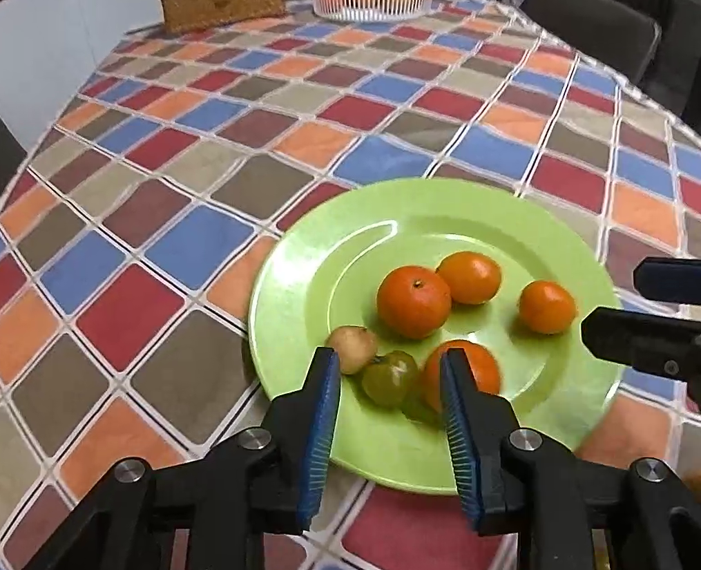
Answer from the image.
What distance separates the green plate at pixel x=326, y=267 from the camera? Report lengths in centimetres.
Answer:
~26.2 centimeters
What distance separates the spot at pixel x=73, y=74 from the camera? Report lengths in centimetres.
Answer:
~129.5 centimeters
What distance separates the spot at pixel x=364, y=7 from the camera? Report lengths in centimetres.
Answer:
~66.7 centimeters
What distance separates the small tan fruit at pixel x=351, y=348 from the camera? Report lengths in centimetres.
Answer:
~20.6 centimeters
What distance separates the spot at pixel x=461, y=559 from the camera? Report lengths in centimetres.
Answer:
~16.1 centimeters
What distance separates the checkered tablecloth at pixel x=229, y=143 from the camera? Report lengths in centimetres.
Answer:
~39.0 centimeters
